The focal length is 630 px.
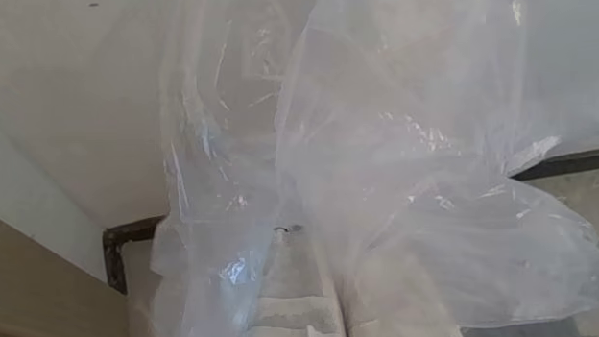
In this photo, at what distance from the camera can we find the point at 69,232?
0.57 m

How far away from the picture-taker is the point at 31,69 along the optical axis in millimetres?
387

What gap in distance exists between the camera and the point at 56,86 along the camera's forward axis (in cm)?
41.1

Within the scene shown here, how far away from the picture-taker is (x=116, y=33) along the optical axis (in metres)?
0.37

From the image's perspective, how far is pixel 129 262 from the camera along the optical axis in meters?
0.73

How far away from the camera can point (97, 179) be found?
567 mm

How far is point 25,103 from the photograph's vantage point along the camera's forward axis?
16.54 inches

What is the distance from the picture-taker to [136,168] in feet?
1.85

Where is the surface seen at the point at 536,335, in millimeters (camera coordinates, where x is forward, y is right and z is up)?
(712, 271, -193)

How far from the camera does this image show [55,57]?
382 millimetres
